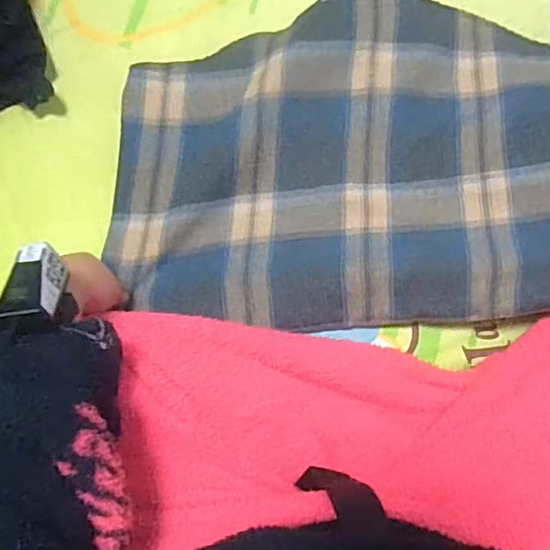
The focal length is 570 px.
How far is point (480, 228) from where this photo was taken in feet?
1.76

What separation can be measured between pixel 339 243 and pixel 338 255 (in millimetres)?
13

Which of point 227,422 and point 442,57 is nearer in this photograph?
point 227,422

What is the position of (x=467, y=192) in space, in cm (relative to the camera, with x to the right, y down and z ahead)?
(18.8, -8.0, 54.6)

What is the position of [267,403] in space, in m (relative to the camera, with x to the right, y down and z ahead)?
(-0.006, 0.109, 0.491)

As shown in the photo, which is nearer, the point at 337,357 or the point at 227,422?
the point at 227,422

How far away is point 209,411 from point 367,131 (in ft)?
1.03

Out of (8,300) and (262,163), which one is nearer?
(8,300)

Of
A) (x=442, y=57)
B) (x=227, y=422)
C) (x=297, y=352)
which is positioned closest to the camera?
(x=227, y=422)

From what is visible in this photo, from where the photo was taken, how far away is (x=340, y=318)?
1.813ft

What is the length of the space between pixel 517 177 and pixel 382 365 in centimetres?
22.1

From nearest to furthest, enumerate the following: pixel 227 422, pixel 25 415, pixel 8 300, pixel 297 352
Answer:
pixel 25 415 → pixel 8 300 → pixel 227 422 → pixel 297 352

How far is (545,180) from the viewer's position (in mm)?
520

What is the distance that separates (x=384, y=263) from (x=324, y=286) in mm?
61

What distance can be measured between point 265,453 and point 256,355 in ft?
0.28

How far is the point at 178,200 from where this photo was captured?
0.59m

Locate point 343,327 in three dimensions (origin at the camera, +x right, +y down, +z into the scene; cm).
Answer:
(6.8, 5.1, 55.8)

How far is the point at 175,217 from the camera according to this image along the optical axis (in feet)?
1.93

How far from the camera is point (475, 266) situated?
1.708 ft

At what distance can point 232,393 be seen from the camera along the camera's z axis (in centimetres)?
48.2

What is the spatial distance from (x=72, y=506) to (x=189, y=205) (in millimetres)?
335

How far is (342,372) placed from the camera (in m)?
0.54

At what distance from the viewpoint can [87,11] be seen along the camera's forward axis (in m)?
0.64
